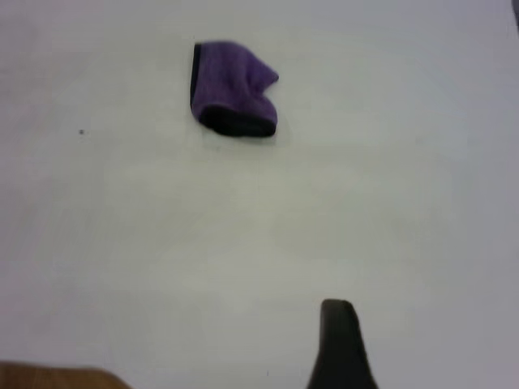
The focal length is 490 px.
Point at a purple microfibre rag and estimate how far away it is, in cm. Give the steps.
Position in the image: (229, 79)
Edges: (190, 87), (264, 90)
Size in the image = √((264 − 190)² + (90 − 87)²) = 74 px
Physical size ≈ 8.5 cm
Depth = focal length × physical size / size in the image = 490 × 8.5 / 74 = 56.3 cm
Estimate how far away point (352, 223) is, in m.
0.507
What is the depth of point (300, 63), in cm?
59.7
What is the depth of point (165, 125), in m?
0.553
